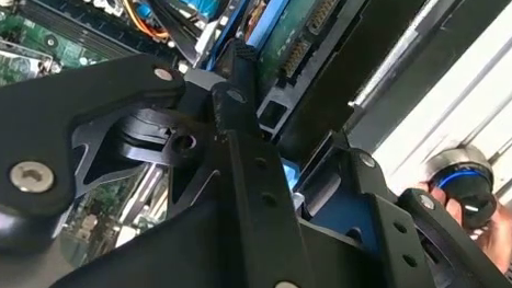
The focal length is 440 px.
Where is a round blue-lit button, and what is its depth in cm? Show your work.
Location: (463, 184)
Endpoints: (441, 153), (493, 212)
Apparent size = √((493 - 441)² + (212 - 153)²) = 79 px
Physical size ≈ 7.1 cm
Distance from the camera = focal length × physical size / apparent size = 440 × 7.1 / 79 = 39.5 cm
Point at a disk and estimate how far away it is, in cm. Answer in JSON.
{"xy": [325, 4], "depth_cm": 12.2}
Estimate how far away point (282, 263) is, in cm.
6.8
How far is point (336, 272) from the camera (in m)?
0.08
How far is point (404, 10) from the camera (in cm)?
11.7
